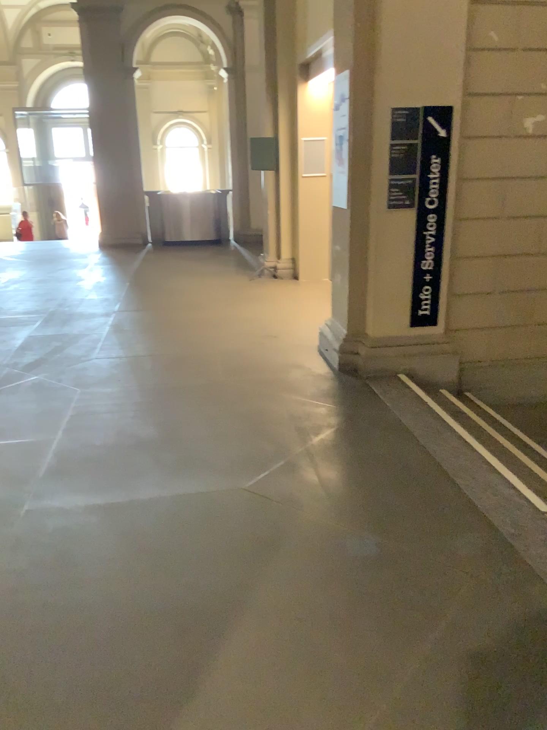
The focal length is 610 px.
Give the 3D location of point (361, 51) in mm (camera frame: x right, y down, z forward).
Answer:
(585, -1997, 3965)

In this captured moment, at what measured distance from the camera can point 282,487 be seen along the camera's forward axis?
9.66 feet

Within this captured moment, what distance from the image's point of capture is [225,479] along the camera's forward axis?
3.04 meters

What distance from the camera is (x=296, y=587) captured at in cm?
225

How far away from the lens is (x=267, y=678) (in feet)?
6.08

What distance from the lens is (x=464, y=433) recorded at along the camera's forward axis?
141 inches

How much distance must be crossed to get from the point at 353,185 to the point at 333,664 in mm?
3328

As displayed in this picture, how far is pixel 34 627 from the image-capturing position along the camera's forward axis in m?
2.09

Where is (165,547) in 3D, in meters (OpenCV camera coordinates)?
(-0.44, 0.78, 2.50)

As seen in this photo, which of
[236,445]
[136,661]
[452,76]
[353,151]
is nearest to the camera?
[136,661]

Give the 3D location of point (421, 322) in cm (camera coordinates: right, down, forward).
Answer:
(110, -26, 447)

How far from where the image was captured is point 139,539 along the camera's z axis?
256 cm

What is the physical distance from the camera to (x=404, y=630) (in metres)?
2.04

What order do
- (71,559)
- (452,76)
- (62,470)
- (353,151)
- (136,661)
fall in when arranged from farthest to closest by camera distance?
(353,151)
(452,76)
(62,470)
(71,559)
(136,661)

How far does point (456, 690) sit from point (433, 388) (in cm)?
272

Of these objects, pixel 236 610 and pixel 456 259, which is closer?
pixel 236 610

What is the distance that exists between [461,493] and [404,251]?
201 centimetres

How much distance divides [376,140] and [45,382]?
2876 mm

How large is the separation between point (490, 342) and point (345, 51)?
2416 mm

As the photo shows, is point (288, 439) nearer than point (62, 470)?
No

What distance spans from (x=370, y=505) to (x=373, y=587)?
0.56 metres

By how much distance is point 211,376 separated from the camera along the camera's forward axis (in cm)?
448

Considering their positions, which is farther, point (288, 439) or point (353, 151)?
point (353, 151)
